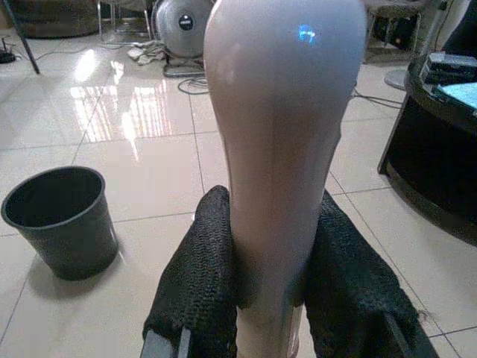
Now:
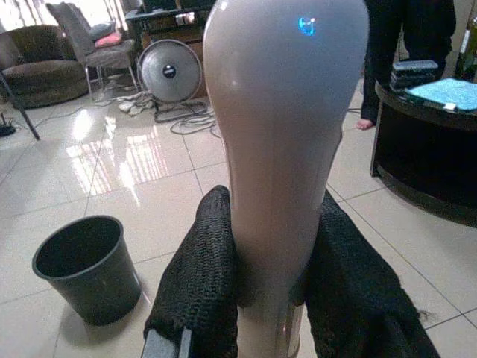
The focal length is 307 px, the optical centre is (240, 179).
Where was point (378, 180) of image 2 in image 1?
[385, 179]
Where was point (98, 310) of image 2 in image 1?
[69, 265]
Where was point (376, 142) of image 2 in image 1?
[392, 138]
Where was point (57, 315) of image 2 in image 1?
[28, 262]
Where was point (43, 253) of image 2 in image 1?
[15, 198]
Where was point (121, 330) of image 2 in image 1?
[91, 288]
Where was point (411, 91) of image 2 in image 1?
[444, 88]
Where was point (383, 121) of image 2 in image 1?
[404, 116]
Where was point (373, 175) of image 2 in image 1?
[380, 172]
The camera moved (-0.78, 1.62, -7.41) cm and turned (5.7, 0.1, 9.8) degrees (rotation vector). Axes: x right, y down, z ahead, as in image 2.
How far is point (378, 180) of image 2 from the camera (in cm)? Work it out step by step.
In image 1: (385, 179)
Lens distortion: small
Without the rotation = (385, 179) rotated by (-5.7, -0.1, -9.8) degrees = (385, 185)
Shift in x = 385 - 378 = 7 px, too small to triangulate
Depth ≈ 132.9 cm
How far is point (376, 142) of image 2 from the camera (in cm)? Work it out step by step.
In image 1: (392, 138)
Lens distortion: small
Without the rotation = (392, 138) rotated by (-5.7, -0.1, -9.8) degrees = (383, 144)
Shift in x = 383 - 376 = 7 px, too small to triangulate
Depth ≈ 125.6 cm
